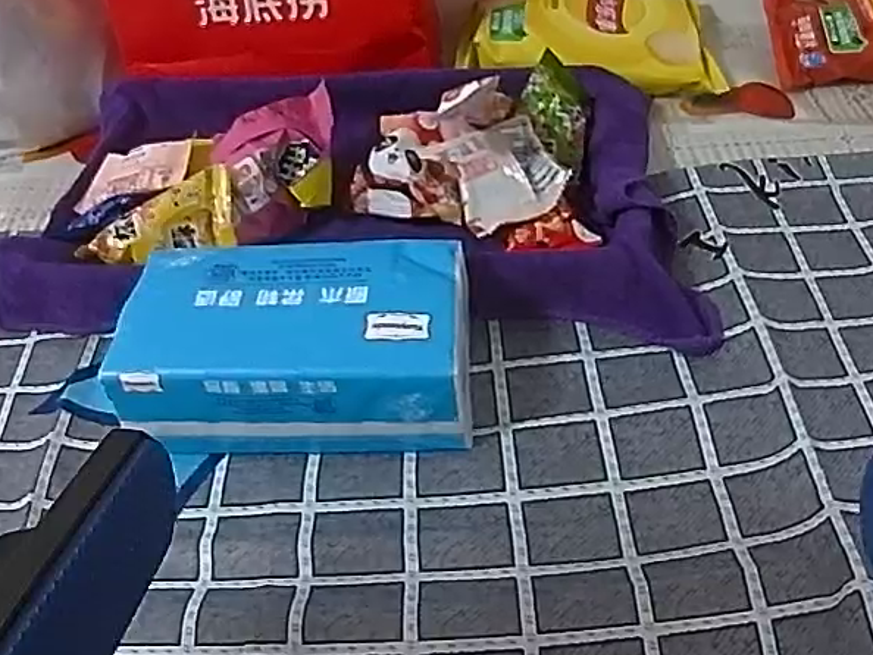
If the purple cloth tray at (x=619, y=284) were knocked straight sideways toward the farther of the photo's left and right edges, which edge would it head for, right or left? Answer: left
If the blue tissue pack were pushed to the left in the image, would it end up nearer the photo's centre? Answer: no
